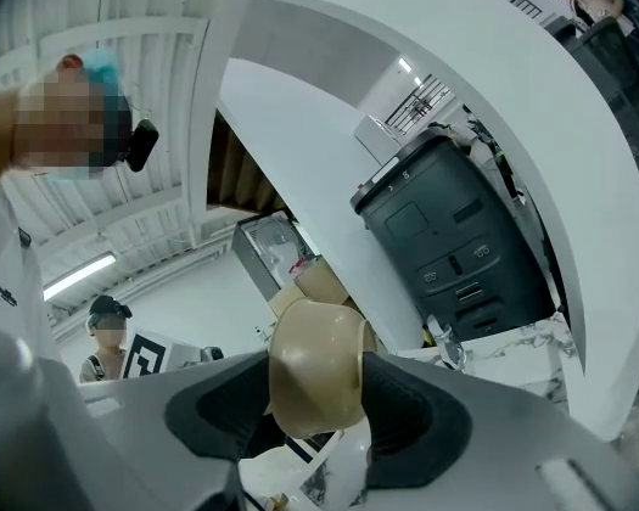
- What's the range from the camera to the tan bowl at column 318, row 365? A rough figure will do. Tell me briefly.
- The depth is 9 centimetres.
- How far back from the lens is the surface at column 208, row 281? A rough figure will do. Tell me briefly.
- Looks like 306 centimetres.
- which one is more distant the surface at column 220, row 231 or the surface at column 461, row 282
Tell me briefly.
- I think the surface at column 220, row 231.
